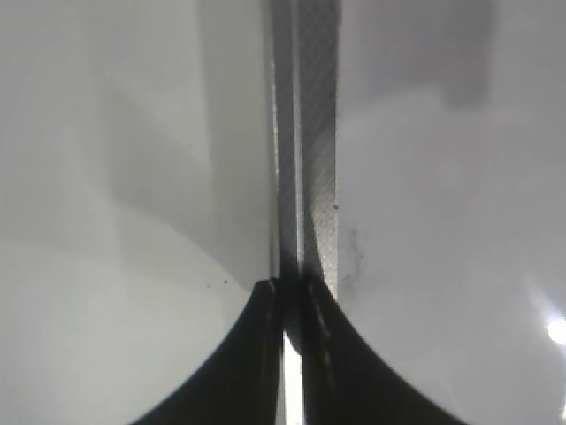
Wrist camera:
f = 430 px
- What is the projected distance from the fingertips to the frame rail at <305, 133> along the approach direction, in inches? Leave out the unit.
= 0.4
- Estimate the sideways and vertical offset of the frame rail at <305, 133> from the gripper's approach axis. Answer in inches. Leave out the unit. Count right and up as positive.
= (0.1, 2.0)
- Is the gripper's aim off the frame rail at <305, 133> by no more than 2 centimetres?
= No
